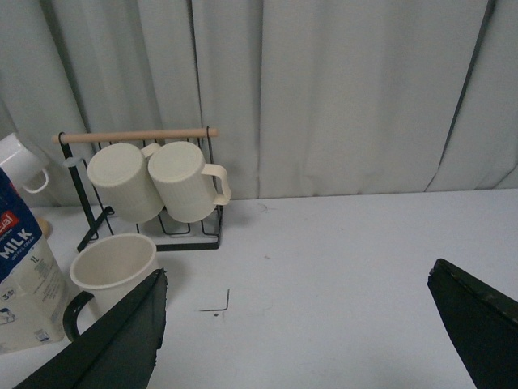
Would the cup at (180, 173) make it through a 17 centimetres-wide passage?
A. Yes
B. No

A

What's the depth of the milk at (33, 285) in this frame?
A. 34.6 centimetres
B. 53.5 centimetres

A

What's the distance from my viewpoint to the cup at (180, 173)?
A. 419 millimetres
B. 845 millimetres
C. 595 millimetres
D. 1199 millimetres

A

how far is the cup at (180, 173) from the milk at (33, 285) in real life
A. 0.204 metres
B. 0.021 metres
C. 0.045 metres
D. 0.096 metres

A

